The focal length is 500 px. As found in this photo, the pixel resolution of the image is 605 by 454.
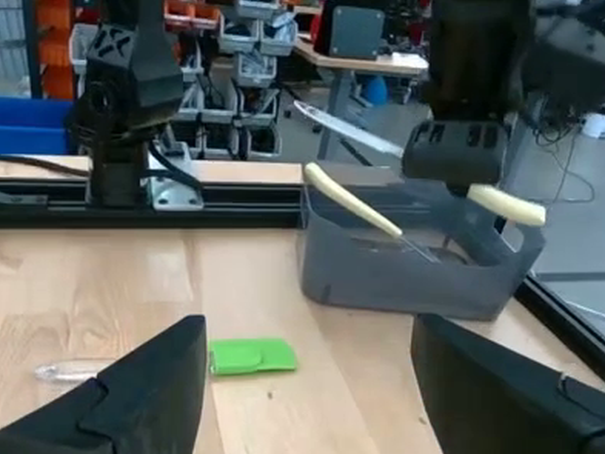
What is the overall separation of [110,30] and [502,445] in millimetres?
434

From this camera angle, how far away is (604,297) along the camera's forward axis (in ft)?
7.780

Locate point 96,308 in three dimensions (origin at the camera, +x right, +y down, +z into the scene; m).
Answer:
(-0.158, 0.062, 0.368)

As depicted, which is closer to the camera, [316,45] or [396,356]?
[396,356]

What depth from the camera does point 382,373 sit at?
0.362m

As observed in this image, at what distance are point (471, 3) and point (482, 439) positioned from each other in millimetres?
274

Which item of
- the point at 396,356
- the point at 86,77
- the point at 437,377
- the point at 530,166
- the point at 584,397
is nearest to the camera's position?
the point at 584,397

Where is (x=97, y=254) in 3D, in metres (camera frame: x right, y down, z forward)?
(-0.183, 0.025, 0.430)

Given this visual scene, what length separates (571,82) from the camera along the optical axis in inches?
12.56

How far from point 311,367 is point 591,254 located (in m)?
2.794

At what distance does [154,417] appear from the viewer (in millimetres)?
68

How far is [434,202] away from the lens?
0.576 m

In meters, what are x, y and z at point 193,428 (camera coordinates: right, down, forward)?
(-0.021, 0.038, 0.090)

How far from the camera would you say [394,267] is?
39.9 cm

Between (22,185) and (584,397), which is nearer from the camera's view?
(584,397)

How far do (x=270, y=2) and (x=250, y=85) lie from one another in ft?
1.064

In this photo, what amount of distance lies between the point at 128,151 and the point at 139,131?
0.076 ft

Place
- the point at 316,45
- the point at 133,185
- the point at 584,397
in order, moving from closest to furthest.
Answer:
1. the point at 584,397
2. the point at 133,185
3. the point at 316,45

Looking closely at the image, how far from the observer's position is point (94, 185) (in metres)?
0.468

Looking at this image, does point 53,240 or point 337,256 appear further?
point 53,240

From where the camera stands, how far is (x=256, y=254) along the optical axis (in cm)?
47.6

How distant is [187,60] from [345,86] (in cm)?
82.7

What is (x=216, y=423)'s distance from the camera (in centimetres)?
29.6
